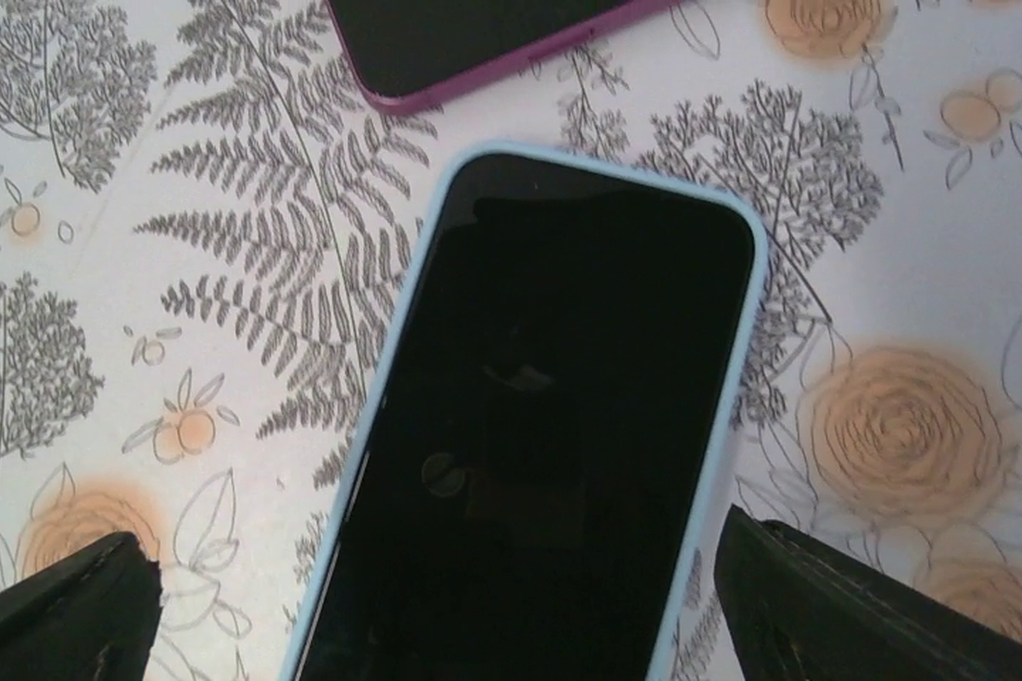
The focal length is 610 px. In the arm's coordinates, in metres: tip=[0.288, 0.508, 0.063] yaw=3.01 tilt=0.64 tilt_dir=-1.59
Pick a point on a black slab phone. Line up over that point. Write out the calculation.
Black slab phone: at (541, 426)
Going straight down, the gripper lands at: (465, 535)
Gap right in the image ≈ 0.017 m
Gap up in the image ≈ 0.023 m
Image right, in the arm's axes = (cos(yaw), sin(yaw)) = (cos(3.01), sin(3.01)) = (-0.991, 0.131)
Image up, in the arm's axes = (-sin(yaw), cos(yaw)) = (-0.131, -0.991)
Move = gap right · image right + gap up · image up = 0.017 · (-0.991, 0.131) + 0.023 · (-0.131, -0.991) = (-0.020, -0.021) m
New position = tip + move = (0.288, 0.508) + (-0.020, -0.021) = (0.268, 0.487) m
Distance to move = √((-0.020)² + (-0.021)²) = 0.029 m
Lined up before the move (within 0.02 m)? 0.029 ≥ 0.02, so no
